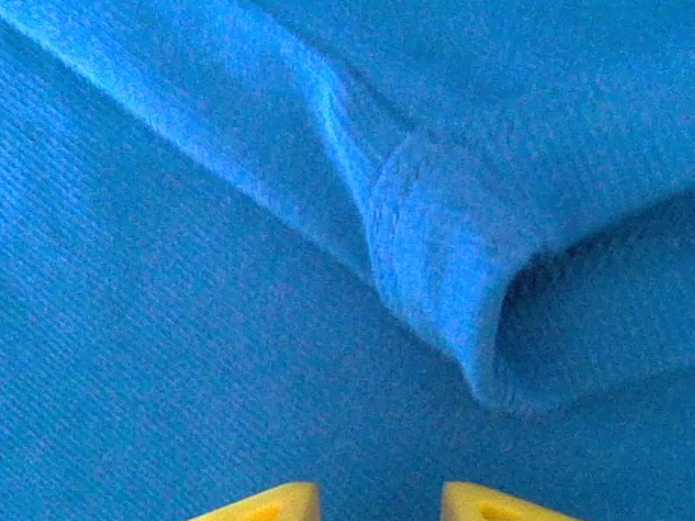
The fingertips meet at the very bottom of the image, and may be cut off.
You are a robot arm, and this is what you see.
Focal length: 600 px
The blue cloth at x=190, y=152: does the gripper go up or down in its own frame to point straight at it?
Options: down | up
up
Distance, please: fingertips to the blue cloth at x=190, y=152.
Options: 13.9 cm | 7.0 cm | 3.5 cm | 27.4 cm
7.0 cm
